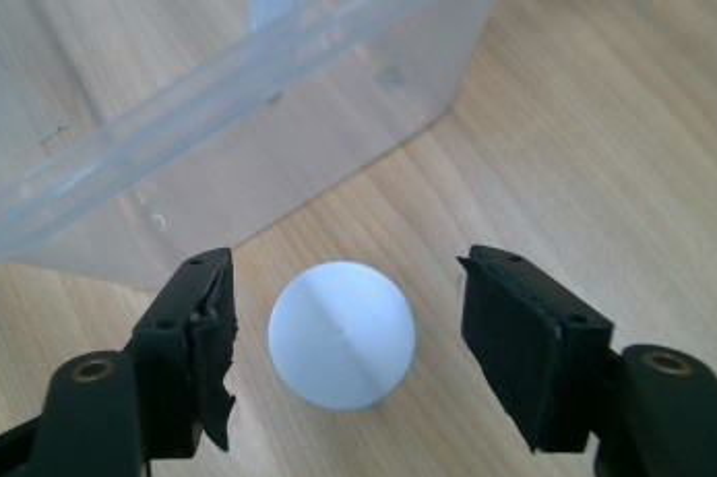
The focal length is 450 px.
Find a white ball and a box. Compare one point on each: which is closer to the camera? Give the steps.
White ball: at (341, 321), depth ≈ 12.3 cm
Box: at (81, 120), depth ≈ 20.5 cm
Compare the depths: 12.3 < 20.5
Closer to the camera: white ball
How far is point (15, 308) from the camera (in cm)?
18.8
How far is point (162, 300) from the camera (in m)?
0.08
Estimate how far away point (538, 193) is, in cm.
18.0
